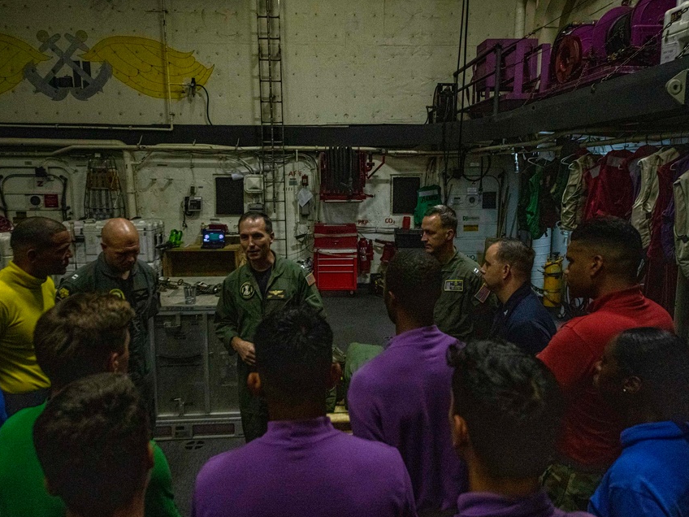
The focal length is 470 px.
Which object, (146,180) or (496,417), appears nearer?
(496,417)

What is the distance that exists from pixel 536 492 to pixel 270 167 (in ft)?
30.2

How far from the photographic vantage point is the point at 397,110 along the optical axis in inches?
390

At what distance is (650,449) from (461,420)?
0.65 m

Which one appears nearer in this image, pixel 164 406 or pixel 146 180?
pixel 164 406

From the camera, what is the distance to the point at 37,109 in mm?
9375

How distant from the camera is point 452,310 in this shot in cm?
354

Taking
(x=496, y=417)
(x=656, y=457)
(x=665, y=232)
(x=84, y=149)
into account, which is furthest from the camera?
(x=84, y=149)

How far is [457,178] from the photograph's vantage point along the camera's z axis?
31.6 feet

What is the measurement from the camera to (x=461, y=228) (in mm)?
9857

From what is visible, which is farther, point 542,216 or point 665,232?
point 542,216

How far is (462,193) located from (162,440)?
24.4 ft

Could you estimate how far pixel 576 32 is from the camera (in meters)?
5.47

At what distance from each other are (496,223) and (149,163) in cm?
714

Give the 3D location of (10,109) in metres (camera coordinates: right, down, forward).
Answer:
(-6.42, -2.87, 9.33)

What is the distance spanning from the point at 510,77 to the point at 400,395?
22.4 feet

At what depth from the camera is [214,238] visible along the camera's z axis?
27.0 ft

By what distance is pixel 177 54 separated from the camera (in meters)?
9.49

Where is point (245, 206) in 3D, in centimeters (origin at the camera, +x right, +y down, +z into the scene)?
(-200, -106, 967)

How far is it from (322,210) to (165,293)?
5.53m

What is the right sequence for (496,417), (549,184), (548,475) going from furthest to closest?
(549,184)
(548,475)
(496,417)

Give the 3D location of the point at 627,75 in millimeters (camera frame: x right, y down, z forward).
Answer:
(2392, -1548, 3925)

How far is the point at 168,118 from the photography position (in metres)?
9.61
